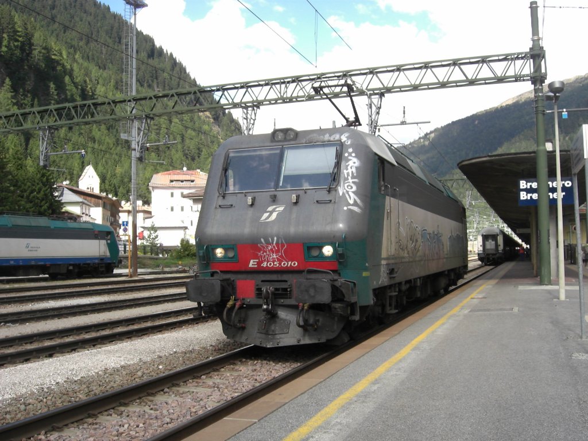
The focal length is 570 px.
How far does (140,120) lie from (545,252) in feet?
59.3

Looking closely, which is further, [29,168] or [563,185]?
[29,168]

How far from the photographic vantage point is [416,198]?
11492 millimetres

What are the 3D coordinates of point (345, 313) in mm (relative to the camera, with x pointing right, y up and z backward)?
(689, -1251, -7613)

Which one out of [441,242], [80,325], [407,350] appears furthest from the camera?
[441,242]

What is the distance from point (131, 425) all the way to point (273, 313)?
2798 mm

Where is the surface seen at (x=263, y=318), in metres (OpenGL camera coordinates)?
(-0.41, -1.34, -7.77)

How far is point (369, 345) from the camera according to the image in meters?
8.30

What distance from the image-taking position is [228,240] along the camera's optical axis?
829 cm

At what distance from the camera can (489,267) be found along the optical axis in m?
44.1

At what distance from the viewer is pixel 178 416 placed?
559 cm

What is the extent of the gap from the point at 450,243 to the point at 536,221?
16820 millimetres

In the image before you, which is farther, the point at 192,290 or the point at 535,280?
the point at 535,280

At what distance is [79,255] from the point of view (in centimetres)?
3108

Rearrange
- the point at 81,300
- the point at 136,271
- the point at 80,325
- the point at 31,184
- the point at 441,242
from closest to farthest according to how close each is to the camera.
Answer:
the point at 80,325, the point at 441,242, the point at 81,300, the point at 136,271, the point at 31,184

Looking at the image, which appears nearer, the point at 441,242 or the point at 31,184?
the point at 441,242

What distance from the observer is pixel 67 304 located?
16.5 metres

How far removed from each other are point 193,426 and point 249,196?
4219mm

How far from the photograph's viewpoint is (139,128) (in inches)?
1093

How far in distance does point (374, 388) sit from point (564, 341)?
12.0 ft

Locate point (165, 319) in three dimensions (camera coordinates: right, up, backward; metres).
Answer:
(-2.98, -2.30, -13.20)

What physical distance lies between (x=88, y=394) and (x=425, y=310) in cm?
790

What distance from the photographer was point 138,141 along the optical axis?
2727cm
